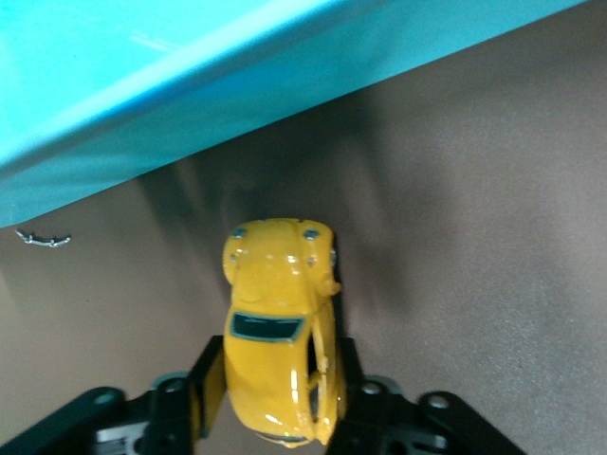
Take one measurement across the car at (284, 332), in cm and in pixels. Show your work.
True size: about 4.4 cm
Edges: (224, 336), (335, 330)
Apparent size = sqrt((335 - 224)^2 + (336 - 330)^2) = 111 px
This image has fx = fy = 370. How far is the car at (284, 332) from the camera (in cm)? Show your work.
Distance from the camera = focal length * true size / apparent size = 370 * 4.4 / 111 = 14.7 cm
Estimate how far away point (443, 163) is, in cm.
13.8
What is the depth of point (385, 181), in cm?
14.6
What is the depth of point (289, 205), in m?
0.163
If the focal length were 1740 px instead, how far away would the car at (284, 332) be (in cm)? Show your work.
Distance from the camera = focal length * true size / apparent size = 1740 * 4.4 / 111 = 69.0 cm
